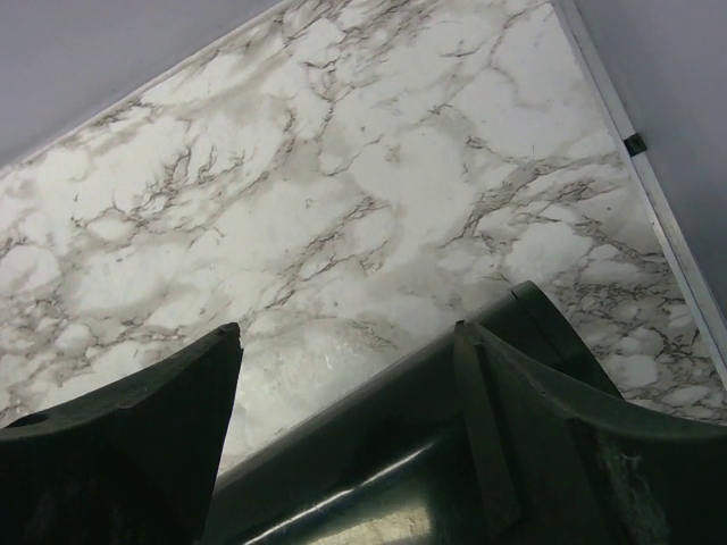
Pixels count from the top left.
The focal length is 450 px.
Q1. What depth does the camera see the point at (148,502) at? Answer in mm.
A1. 85 mm

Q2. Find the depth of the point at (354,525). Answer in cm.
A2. 16.0 cm

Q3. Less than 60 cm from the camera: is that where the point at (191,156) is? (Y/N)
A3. Y

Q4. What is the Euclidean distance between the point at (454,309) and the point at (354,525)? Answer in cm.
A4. 19.2 cm

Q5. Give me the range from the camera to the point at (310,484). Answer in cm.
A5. 17.0 cm

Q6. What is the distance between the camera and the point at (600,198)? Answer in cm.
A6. 30.2 cm

